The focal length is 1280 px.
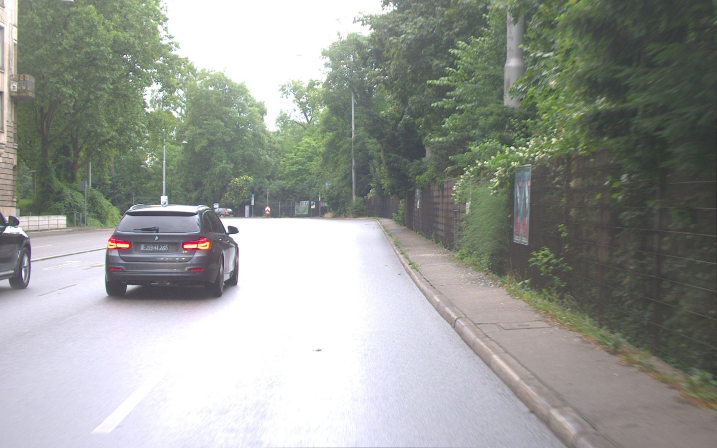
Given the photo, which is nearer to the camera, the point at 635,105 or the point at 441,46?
the point at 635,105

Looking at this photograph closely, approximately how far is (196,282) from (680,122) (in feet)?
35.5

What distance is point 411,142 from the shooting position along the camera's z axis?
56.0 meters

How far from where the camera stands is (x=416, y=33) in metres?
38.4

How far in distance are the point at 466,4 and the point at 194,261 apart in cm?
2133

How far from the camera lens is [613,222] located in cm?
1336

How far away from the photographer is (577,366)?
10.8 metres

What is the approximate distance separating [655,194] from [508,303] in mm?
5315

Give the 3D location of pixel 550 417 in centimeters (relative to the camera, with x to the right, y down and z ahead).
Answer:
(133, 134, 872)

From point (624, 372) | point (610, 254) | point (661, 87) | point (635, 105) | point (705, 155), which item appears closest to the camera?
point (705, 155)

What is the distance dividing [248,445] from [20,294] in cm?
1290

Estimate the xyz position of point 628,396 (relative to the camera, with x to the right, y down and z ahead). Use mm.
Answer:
(1946, 1255, 9139)

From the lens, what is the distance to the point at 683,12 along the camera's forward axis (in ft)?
34.6

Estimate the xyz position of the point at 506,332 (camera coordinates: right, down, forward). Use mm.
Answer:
(1593, 1194, 13559)

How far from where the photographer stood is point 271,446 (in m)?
8.09

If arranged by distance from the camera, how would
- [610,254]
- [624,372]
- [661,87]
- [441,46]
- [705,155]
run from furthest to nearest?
[441,46] → [610,254] → [624,372] → [661,87] → [705,155]

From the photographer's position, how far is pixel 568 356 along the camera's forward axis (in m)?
11.5

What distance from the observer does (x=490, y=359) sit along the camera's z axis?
12.5 metres

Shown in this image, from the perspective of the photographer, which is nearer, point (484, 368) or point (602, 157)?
point (484, 368)

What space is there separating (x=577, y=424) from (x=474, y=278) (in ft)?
46.3

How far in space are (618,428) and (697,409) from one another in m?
0.77

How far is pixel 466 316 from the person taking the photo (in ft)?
51.5

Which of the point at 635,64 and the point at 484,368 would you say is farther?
the point at 484,368
